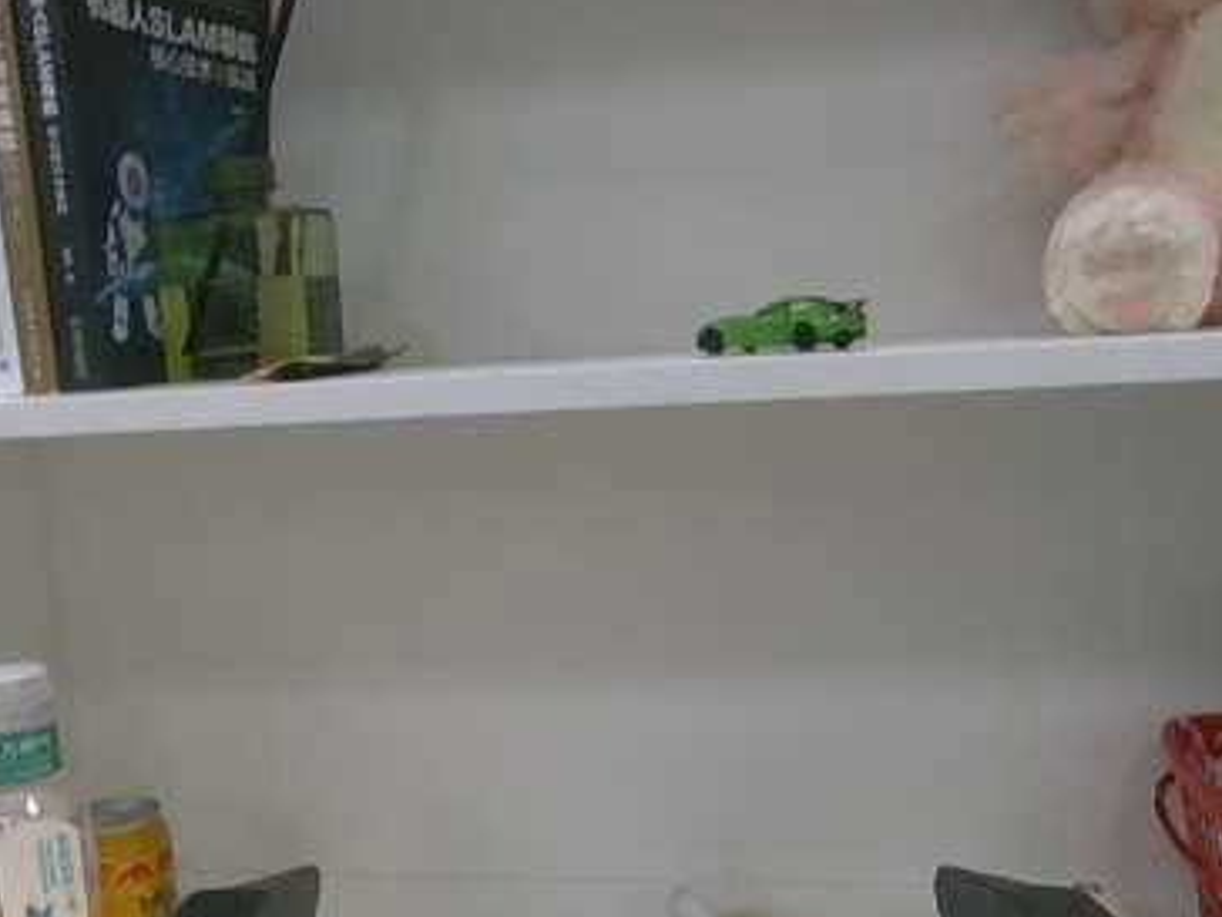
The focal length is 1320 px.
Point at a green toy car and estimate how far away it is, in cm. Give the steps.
Pixel: (787, 324)
Edges: (699, 330), (866, 321)
Size in the image = sqrt((866 - 699)^2 + (330 - 321)^2) = 167 px
True size: about 7.9 cm
Depth = focal length * true size / size in the image = 1320 * 7.9 / 167 = 62.4 cm
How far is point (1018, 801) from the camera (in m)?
0.814
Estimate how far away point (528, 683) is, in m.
0.858
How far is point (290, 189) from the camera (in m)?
0.819
